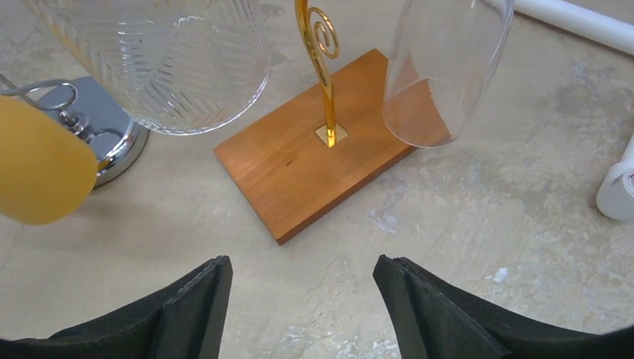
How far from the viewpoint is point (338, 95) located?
399 mm

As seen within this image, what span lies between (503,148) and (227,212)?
282 mm

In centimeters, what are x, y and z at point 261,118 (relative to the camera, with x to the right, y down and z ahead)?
(-5.8, -6.3, 39.3)

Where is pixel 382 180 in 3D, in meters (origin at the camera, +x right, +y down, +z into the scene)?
(0.065, 0.001, 0.372)

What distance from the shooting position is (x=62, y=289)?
1.139 feet

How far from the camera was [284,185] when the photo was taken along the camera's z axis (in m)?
0.36

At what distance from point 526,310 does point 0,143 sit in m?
0.41

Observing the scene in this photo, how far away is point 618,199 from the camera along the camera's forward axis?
0.31 meters

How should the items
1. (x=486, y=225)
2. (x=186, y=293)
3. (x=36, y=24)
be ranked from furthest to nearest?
(x=36, y=24) → (x=486, y=225) → (x=186, y=293)

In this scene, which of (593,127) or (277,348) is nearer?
(277,348)

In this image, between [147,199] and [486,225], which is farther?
[147,199]

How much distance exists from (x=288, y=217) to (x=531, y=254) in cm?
21.7

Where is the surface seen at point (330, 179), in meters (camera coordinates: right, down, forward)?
(0.013, 0.000, 0.355)

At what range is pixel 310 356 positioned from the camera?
306 millimetres

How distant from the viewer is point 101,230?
37.1cm

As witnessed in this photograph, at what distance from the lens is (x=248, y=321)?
1.057 feet

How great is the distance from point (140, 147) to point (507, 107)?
39.6 cm

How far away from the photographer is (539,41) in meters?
0.44

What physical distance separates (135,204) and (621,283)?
45.2 cm

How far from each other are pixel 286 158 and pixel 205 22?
25.5 centimetres

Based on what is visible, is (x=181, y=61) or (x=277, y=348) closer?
(x=181, y=61)

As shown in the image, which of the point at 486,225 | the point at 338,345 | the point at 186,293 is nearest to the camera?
the point at 186,293

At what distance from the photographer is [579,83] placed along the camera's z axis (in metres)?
0.41
